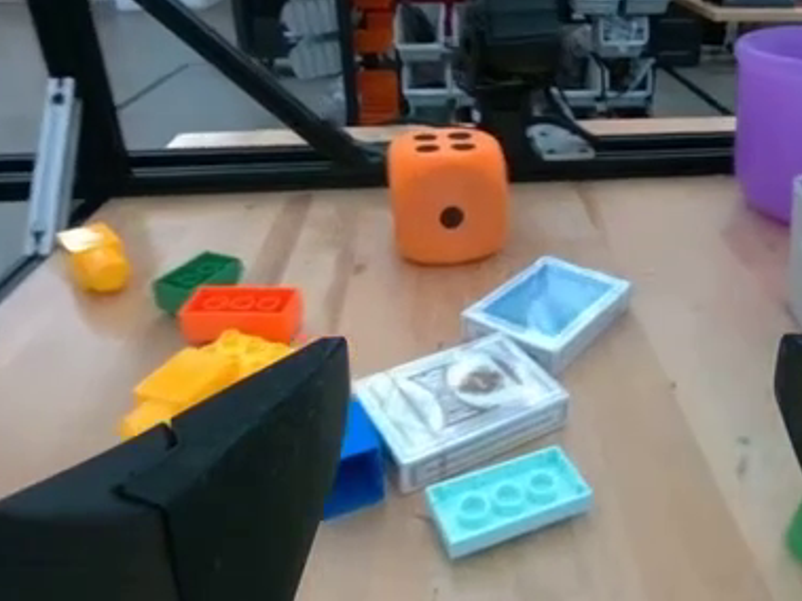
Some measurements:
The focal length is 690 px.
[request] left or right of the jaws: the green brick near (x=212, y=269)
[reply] Hmm, left.
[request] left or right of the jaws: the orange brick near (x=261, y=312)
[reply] Hmm, left.
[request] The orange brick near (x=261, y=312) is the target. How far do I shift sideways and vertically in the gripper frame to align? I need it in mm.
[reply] Go 150 millimeters to the left and 124 millimeters down.
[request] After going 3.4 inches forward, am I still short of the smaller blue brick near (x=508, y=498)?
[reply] Yep.
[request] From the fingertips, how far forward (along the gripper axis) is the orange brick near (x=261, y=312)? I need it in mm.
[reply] 267 millimeters.
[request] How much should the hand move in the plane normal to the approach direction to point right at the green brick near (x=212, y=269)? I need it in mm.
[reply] To center the green brick near (x=212, y=269) on the tool axis, the gripper moves 197 millimeters to the left and 117 millimeters down.
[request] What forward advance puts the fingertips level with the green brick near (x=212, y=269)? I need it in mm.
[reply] Approx. 314 millimeters.
